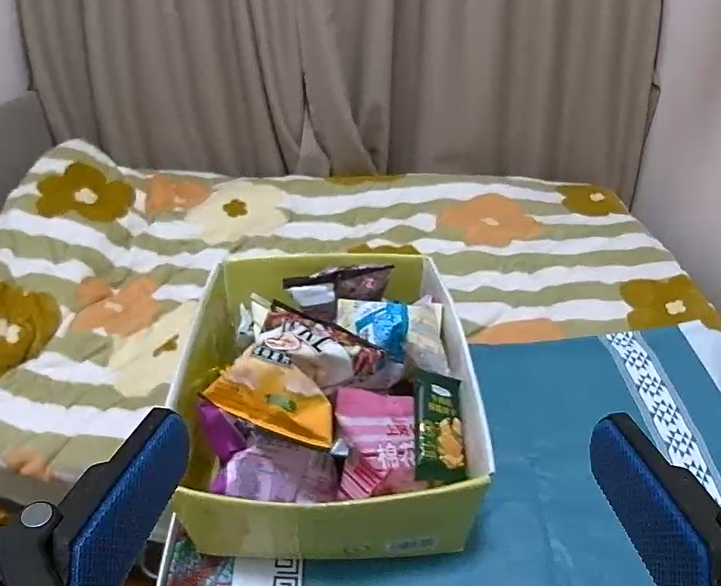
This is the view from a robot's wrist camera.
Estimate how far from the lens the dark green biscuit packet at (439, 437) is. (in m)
0.355

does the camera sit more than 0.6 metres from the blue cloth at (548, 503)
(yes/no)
no

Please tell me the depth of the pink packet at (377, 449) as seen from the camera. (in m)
0.340

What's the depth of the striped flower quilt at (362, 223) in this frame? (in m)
1.228

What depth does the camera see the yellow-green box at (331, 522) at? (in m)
0.312

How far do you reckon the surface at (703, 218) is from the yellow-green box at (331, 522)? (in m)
1.317

